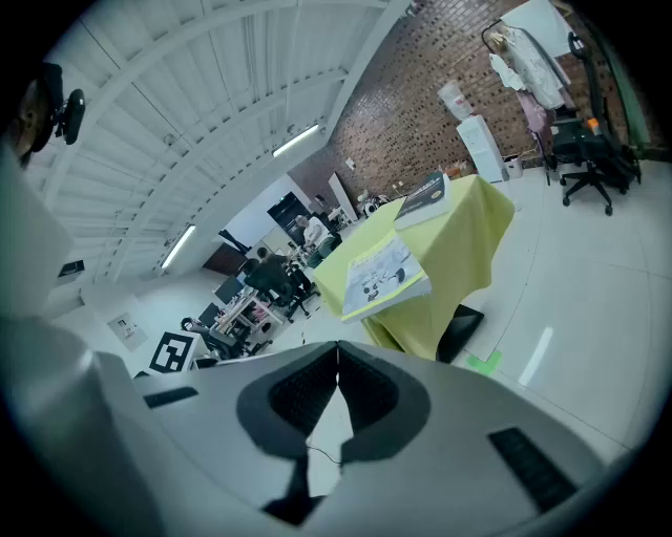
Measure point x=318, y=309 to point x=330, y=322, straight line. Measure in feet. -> About 1.5 ft.
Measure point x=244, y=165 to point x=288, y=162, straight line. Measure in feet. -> About 4.2 ft.
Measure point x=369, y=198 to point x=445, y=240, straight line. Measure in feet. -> About 14.3 ft.
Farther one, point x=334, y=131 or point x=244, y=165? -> Point x=334, y=131.
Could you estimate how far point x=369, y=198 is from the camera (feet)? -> About 13.8 ft.
